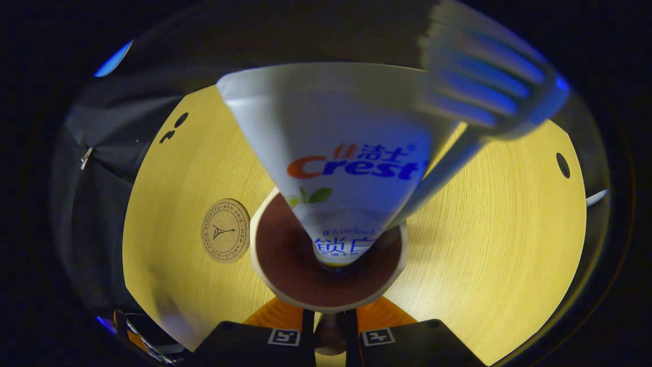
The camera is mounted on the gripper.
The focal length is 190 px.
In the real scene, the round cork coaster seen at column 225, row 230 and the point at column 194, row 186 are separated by 0.116 metres, point to point.
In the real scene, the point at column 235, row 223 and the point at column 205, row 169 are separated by 0.129 metres, point to point.
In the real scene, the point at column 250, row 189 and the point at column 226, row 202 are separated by 0.043 metres, point to point.
